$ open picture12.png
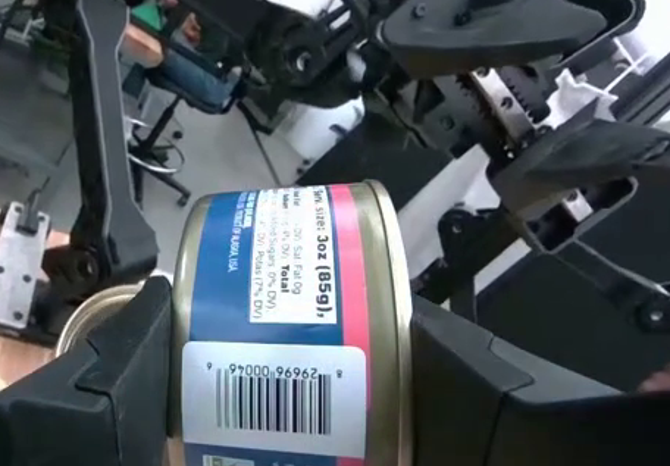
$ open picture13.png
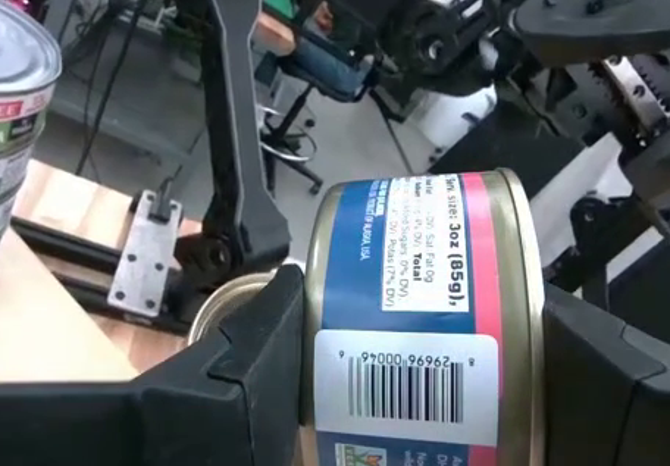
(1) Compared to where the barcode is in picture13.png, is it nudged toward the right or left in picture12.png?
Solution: left
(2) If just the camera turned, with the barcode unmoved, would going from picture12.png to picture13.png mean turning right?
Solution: no
